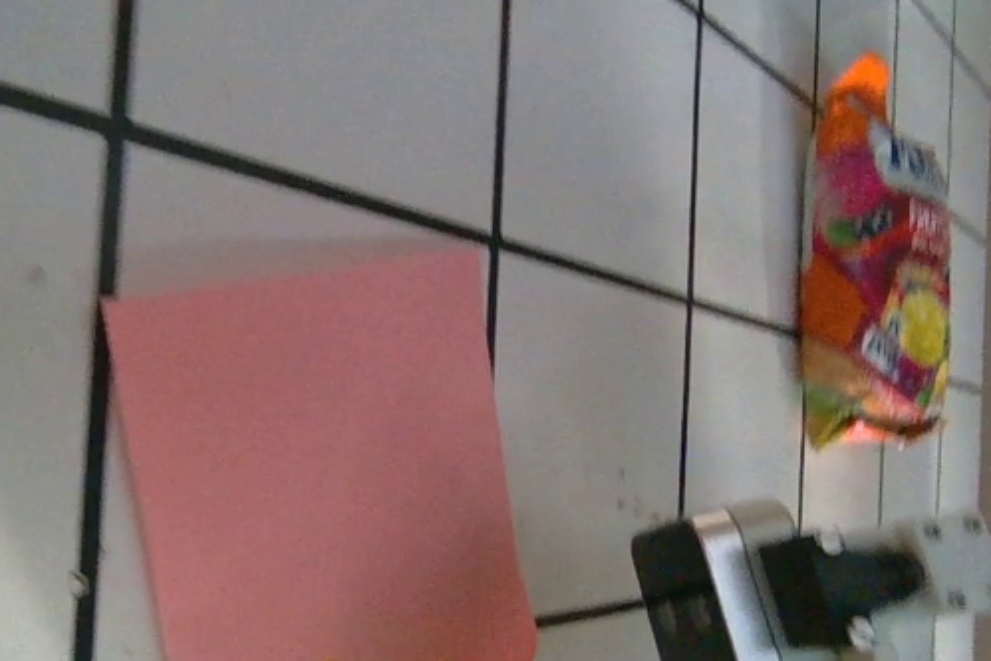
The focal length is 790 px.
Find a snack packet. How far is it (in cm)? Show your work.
Pixel: (876, 221)
Opposite edges: (874, 56), (874, 439)
Size in the image = 439 − 56 = 383 px
Real size ≈ 15.2 cm
Distance = focal length × real size ÷ size in the image = 790 × 15.2 ÷ 383 = 31.4 cm
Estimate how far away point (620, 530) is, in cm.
24.1
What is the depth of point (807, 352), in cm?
31.9
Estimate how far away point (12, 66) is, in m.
0.125
